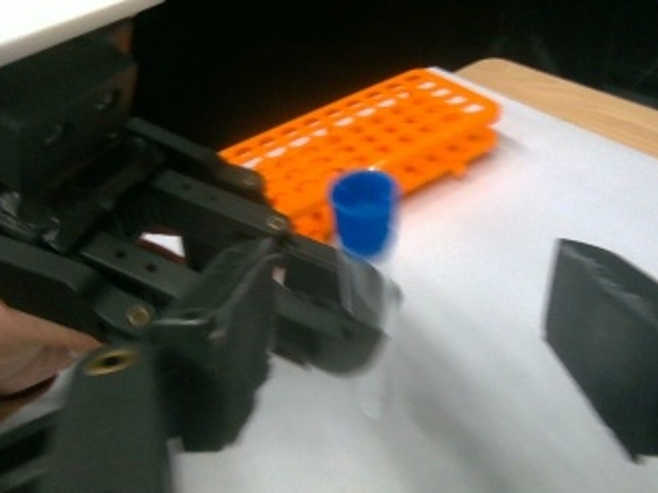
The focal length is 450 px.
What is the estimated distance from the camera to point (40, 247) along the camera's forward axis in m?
0.138

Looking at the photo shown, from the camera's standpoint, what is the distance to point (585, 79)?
1319 mm

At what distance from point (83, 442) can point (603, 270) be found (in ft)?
0.293

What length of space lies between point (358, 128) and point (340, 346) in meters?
0.289

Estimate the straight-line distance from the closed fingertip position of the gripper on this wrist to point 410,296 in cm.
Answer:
19.4

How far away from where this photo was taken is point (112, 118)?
0.161 m

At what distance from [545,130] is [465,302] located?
21.5 centimetres

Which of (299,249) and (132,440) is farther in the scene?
(299,249)

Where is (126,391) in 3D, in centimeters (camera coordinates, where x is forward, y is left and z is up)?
(6.4, 2.8, -2.0)

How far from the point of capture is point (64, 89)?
0.138 meters

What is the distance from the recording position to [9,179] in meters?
0.137

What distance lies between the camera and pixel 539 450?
0.691ft

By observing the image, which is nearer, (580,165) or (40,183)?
(40,183)

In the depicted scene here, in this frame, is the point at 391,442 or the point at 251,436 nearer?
the point at 391,442

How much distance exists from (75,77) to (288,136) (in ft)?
0.870

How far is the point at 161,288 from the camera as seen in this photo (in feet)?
0.435

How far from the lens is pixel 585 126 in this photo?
421mm

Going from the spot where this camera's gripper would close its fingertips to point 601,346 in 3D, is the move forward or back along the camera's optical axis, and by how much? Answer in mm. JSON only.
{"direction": "back", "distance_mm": 31}

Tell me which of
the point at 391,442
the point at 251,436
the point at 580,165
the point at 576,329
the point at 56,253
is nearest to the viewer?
the point at 576,329

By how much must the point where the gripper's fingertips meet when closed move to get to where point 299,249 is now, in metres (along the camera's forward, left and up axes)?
(0.039, 0.028, 0.005)

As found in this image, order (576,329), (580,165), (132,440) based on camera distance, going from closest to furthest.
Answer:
(132,440), (576,329), (580,165)

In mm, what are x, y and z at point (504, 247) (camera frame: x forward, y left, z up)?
(309, -126, -1)

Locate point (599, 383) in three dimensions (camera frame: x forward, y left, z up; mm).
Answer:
(81, -52, -26)

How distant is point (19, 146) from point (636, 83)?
5.189 feet

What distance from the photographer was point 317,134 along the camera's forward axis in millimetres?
396

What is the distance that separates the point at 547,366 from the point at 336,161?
0.693ft

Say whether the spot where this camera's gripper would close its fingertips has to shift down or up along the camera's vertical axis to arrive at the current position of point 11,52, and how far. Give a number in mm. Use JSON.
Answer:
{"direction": "up", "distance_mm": 55}
